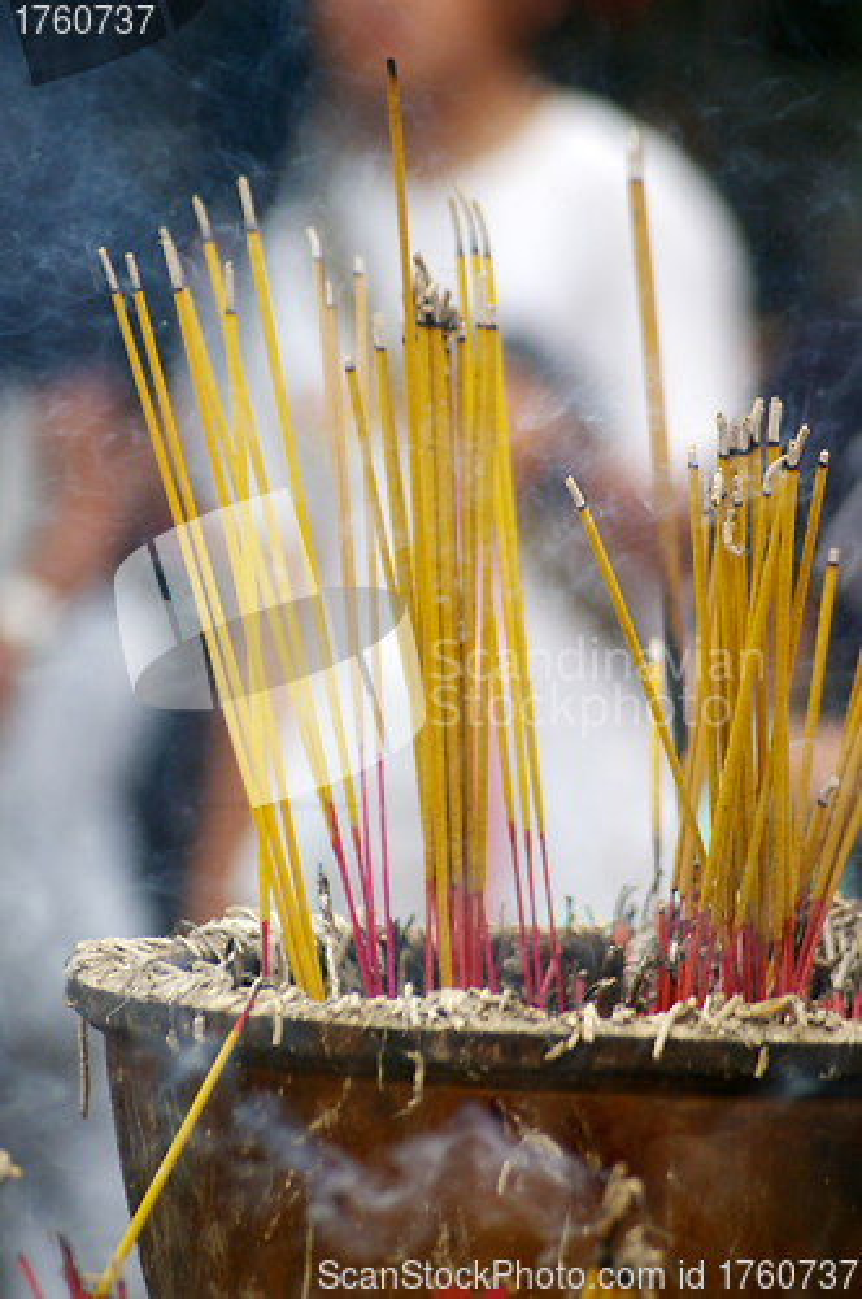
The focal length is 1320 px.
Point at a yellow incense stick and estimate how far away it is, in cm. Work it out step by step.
Pixel: (655, 398)
Edges: (634, 128), (676, 658)
Span in pixels = √((676 − 634)² + (658 − 128)²) = 532 px
Physical span ≈ 16.8 cm
Depth = focal length × physical span / span in pixels = 1320 × 16.8 / 532 = 41.7 cm
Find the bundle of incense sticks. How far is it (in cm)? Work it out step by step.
Pixel: (398, 549)
Edges: (390, 66), (429, 985)
Span in pixels = √((429 − 390)² + (985 − 66)²) = 920 px
Physical span ≈ 29.9 cm
Depth = focal length × physical span / span in pixels = 1320 × 29.9 / 920 = 42.9 cm
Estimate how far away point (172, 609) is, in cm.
54.3
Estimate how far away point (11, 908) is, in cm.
54.5
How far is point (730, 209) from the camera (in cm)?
55.2
